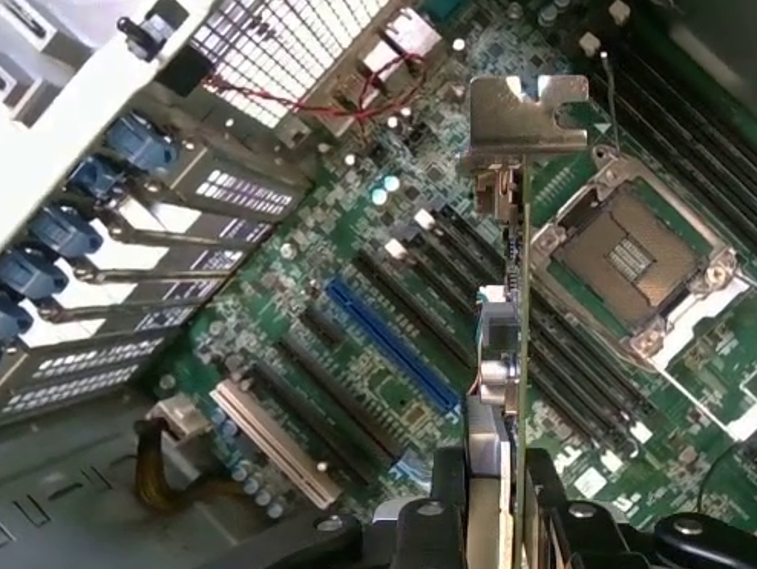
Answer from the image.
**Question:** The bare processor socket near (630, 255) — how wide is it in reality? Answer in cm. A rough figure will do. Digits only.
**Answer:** 8

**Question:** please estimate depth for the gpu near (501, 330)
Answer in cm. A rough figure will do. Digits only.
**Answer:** 15

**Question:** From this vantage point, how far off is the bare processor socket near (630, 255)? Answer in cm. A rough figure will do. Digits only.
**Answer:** 30

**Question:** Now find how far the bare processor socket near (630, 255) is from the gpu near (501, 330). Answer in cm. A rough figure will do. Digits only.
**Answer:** 17

